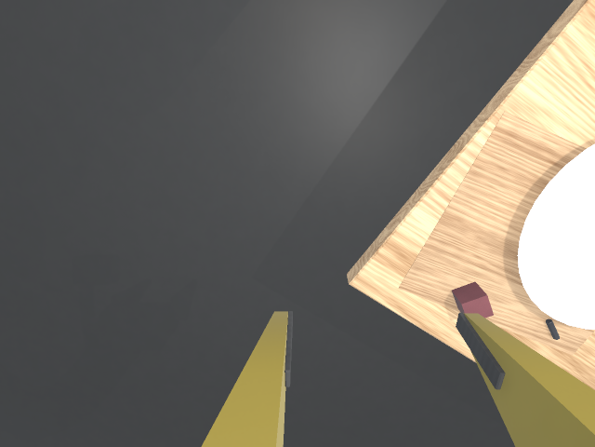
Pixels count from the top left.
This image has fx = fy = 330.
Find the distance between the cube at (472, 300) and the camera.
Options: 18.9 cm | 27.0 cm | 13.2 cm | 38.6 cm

38.6 cm

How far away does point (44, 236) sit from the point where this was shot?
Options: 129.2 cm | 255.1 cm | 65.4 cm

129.2 cm

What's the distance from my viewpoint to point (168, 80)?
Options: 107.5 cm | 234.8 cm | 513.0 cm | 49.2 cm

107.5 cm

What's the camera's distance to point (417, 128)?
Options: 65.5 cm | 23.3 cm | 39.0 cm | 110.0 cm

110.0 cm

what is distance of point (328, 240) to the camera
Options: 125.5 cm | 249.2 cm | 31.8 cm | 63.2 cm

125.5 cm

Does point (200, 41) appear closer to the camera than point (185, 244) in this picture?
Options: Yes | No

Yes

